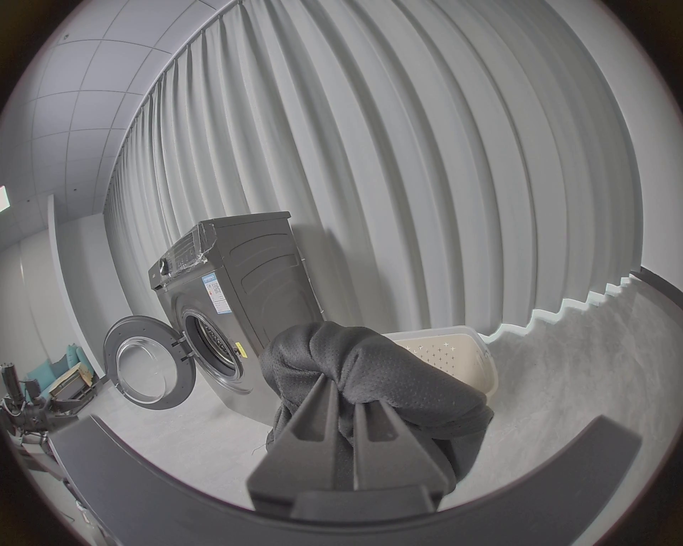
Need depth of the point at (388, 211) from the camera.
Roughly 74 cm from the viewpoint.

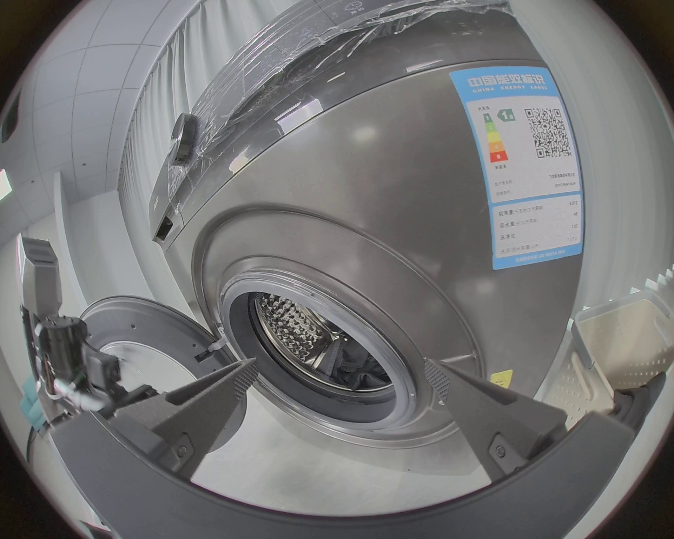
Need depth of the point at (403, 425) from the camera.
Roughly 20 cm from the viewpoint.

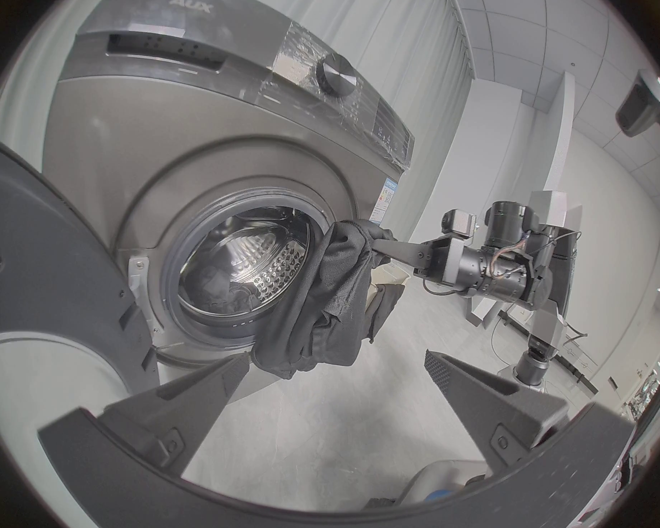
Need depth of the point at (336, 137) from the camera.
Roughly 24 cm from the viewpoint.

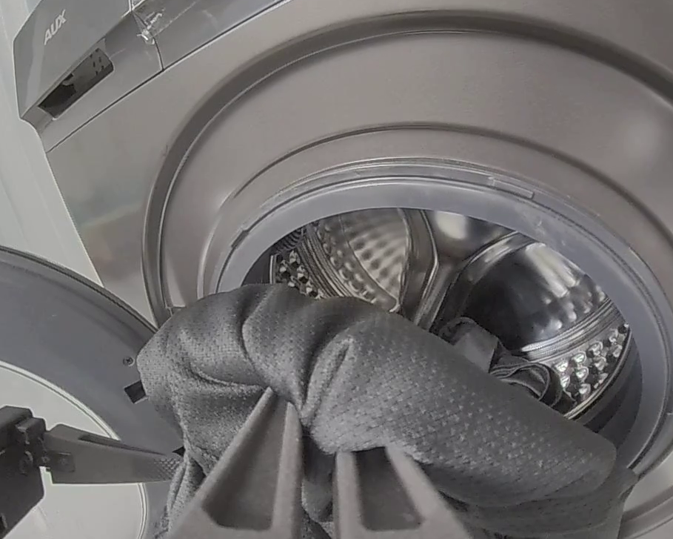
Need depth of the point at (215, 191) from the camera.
Roughly 24 cm from the viewpoint.

